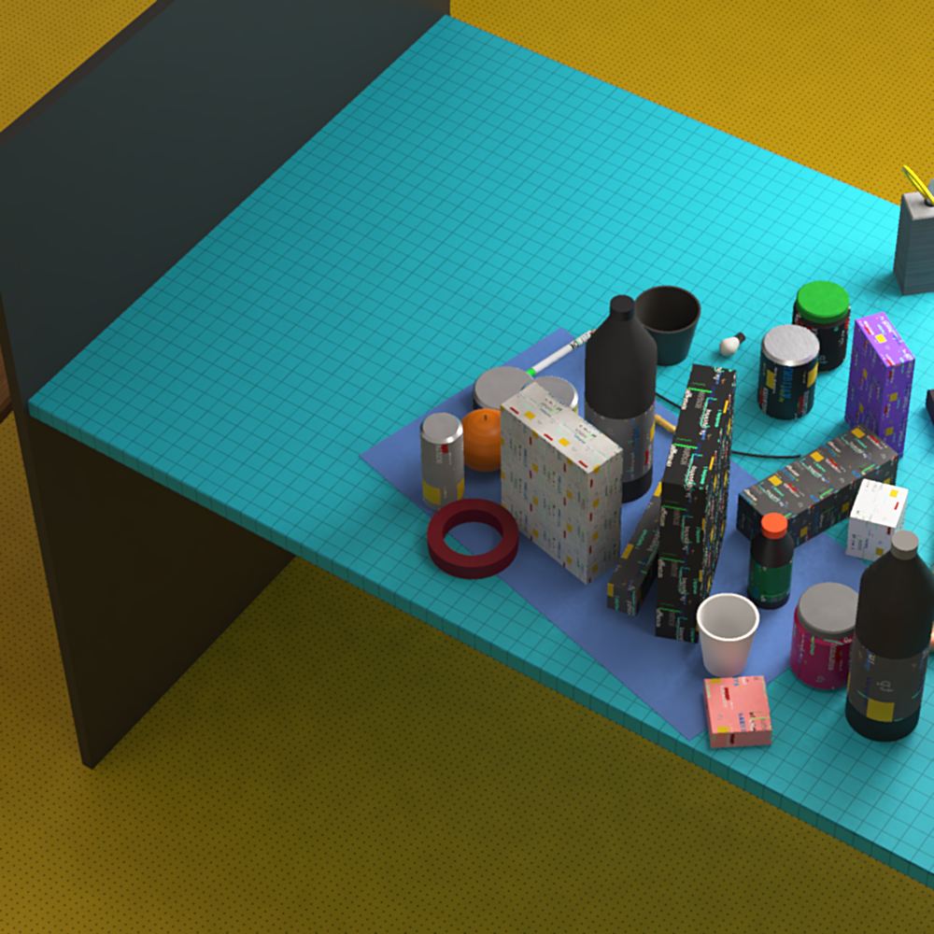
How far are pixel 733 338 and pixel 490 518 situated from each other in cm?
44.6

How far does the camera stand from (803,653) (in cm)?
347.6

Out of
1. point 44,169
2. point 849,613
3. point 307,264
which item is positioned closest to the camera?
point 849,613

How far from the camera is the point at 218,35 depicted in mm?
3884

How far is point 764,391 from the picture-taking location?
3.790 metres

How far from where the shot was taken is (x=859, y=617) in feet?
10.956

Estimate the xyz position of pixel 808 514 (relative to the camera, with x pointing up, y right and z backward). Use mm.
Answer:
(-58, 421, -3630)

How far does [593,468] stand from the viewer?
11.428 ft

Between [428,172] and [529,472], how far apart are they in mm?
715

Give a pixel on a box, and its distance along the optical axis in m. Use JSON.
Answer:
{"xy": [818, 486], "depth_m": 3.644}

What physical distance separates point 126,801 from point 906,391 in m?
1.420

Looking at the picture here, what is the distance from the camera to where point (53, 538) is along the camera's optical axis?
4.067 meters

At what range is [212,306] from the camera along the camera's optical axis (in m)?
3.978

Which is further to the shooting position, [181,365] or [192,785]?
[192,785]

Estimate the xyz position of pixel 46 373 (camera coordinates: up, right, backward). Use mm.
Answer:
(124, -554, -3875)

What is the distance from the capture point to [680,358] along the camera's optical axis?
12.718 ft

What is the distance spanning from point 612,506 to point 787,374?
13.29 inches

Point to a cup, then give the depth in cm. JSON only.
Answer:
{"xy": [727, 633], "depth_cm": 354.5}

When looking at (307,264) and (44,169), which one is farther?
(307,264)
